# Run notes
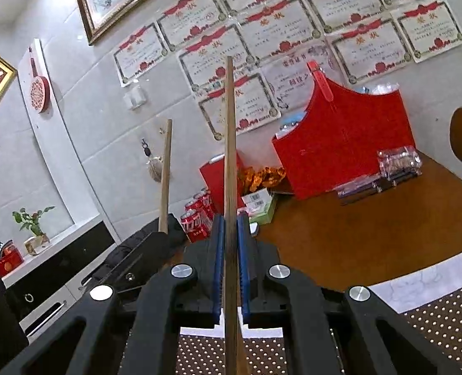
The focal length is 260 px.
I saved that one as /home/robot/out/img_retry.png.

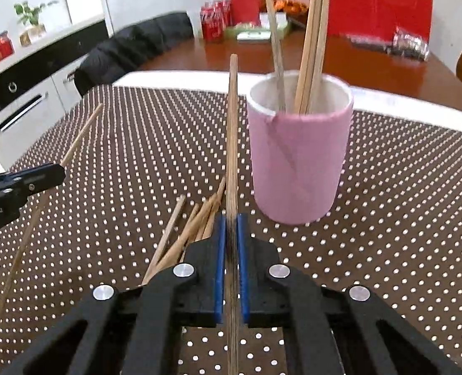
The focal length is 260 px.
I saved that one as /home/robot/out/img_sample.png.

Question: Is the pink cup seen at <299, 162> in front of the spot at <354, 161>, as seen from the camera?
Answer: Yes.

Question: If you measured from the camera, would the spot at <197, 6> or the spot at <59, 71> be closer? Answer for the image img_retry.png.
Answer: The spot at <197, 6>.

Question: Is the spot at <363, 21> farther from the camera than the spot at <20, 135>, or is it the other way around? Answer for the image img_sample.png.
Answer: The spot at <20, 135>.

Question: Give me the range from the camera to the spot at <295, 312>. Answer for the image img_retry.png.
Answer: 6.7 cm.

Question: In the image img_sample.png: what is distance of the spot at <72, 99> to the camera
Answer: 107.4 cm.

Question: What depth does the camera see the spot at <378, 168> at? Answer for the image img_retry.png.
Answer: 65.0 cm.

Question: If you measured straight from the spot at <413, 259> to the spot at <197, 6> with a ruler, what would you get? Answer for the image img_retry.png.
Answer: 104.0 cm.

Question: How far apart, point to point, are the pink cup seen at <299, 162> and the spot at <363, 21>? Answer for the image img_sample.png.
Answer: 72.2 cm.

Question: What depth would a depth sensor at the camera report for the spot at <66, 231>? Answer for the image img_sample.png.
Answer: 24.2 cm.

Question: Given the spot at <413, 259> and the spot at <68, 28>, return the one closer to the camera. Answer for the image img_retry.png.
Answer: The spot at <413, 259>.

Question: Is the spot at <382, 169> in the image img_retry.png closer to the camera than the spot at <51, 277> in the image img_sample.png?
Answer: No.

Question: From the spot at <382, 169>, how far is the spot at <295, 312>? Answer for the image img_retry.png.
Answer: 68.2 cm.

